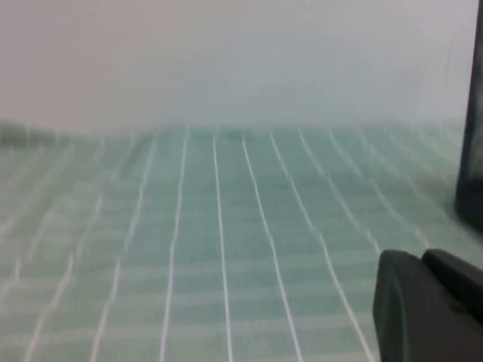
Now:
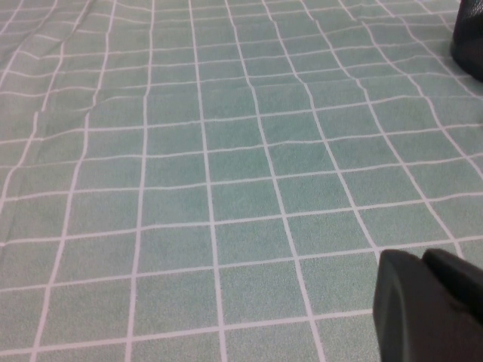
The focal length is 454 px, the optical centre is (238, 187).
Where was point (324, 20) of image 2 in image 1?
[335, 176]
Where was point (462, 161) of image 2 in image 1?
hidden
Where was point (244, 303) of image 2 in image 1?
out of view
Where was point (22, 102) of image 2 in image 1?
[60, 247]
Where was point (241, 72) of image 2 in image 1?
[260, 221]
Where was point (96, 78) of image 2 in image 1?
[128, 224]
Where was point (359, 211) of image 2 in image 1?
out of view
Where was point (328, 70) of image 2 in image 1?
[340, 221]
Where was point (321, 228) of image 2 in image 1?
out of view
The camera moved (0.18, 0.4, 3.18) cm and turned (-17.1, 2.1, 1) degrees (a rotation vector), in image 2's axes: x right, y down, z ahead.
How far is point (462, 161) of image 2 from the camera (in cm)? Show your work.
Match in image 1: hidden, so can't triangulate
Depth by eye ≈ 33.7 cm
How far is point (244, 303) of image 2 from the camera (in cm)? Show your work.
Match in image 1: out of view, so can't triangulate
Depth by eye ≈ 25.4 cm
